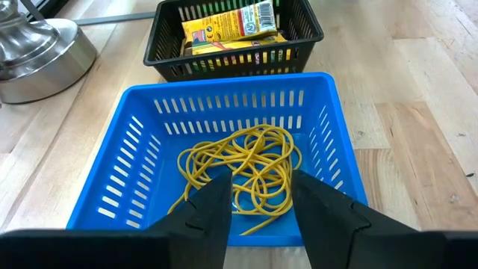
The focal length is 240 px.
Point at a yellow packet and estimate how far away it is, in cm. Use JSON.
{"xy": [246, 23], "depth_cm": 23.2}
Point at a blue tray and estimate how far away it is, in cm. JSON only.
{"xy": [172, 115], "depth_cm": 19.9}
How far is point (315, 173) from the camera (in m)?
0.179
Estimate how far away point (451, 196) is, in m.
0.166
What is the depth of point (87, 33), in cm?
35.6
